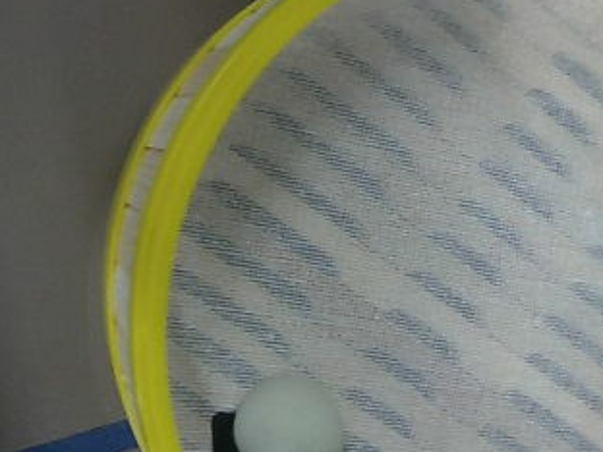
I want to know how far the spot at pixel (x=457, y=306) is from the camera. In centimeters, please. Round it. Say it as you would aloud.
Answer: twenty-eight centimetres
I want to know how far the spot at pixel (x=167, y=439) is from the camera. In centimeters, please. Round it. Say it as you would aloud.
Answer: twenty-two centimetres
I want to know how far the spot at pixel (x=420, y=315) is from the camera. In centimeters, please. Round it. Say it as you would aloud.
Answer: twenty-eight centimetres
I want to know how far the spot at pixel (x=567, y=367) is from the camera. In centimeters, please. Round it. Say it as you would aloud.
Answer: thirty centimetres
